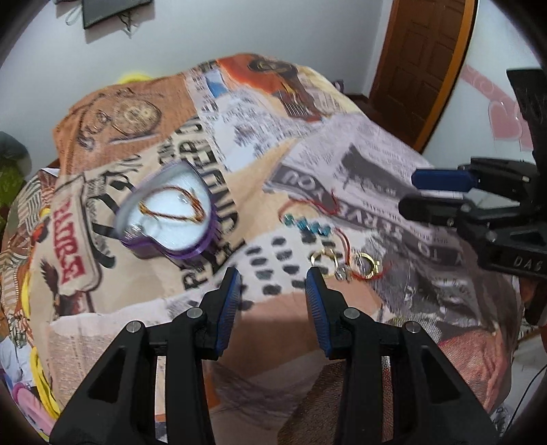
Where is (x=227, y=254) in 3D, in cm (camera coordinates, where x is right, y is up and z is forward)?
(-3.7, -2.7, 16.1)

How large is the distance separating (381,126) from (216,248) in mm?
1889

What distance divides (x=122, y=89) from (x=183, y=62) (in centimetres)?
81.3

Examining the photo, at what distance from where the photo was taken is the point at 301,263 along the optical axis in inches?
5.58

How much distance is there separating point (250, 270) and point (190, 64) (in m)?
1.363

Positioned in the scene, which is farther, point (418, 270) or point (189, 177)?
point (189, 177)

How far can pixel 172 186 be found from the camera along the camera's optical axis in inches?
7.44

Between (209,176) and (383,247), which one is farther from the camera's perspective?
(209,176)

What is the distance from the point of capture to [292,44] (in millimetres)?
1117

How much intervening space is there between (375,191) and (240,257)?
15.4 cm

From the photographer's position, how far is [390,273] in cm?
13.3

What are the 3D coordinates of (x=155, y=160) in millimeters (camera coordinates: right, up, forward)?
(-149, 76, 227)

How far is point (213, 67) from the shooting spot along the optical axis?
54.8cm

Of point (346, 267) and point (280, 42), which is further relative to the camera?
point (280, 42)

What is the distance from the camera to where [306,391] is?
8.4 cm

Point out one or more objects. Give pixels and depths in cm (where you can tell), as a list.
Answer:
- bedspread (342, 164): 22.5 cm
- red string (346, 244)
- braided bracelet (171, 211)

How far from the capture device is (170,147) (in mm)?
241

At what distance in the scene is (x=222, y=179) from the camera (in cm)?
22.5
